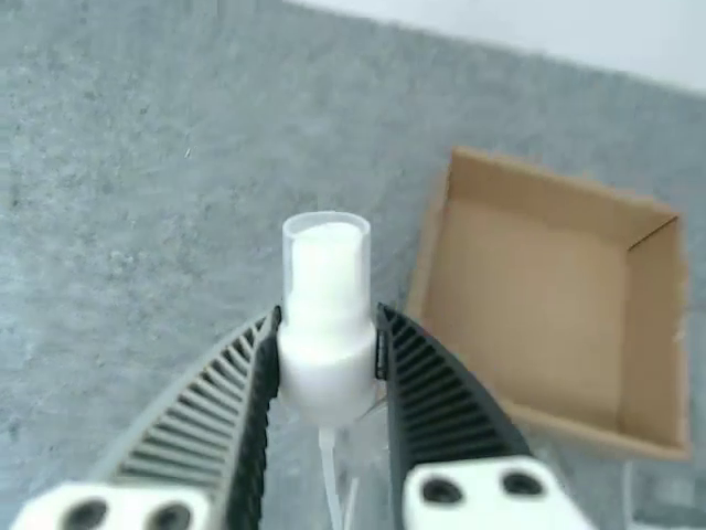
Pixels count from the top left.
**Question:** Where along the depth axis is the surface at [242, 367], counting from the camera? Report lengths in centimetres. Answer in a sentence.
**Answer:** The distance between the lens and the surface at [242, 367] is 10.6 cm.

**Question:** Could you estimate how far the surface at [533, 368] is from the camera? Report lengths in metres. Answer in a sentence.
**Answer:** Seen from the camera, the surface at [533, 368] lies at a depth of 0.354 m.

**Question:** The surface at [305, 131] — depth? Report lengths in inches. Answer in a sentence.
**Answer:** From where the picture was taken, the surface at [305, 131] is about 16.7 in away.

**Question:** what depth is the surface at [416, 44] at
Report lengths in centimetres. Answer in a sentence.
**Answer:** Along the camera's viewing axis, the surface at [416, 44] is 47.4 cm out.

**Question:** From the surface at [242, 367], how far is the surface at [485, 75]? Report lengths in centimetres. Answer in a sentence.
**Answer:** The distance of the surface at [242, 367] from the surface at [485, 75] is about 44.0 cm.

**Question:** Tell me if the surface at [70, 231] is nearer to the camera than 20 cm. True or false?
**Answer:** False.

